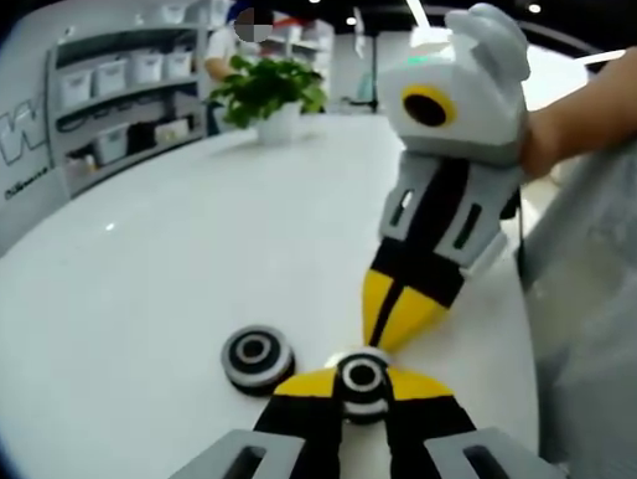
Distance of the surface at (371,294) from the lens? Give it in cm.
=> Maybe 15 cm.
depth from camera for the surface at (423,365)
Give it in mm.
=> That's 137 mm.
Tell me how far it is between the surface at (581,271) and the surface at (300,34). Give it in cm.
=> The distance is about 417 cm.
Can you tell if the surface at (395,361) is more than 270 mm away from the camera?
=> No.
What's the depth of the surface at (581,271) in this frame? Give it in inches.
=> About 5 in.
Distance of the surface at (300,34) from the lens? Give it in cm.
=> The depth is 298 cm.
